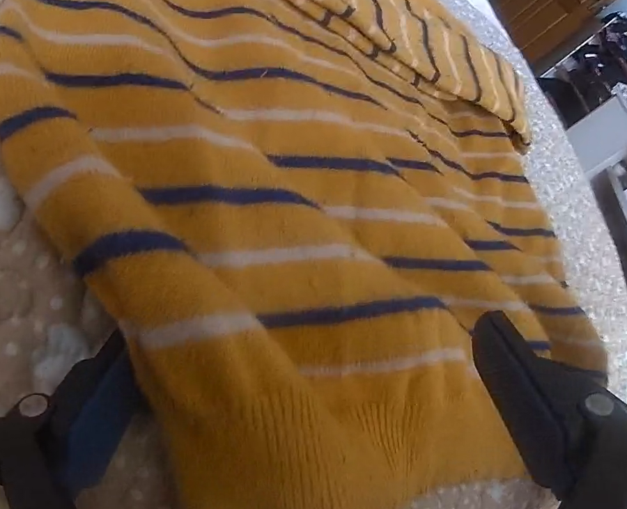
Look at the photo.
[request] Locate a striped mustard sweater with one point.
[reply] <267, 161>
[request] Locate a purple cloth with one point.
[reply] no purple cloth in this image
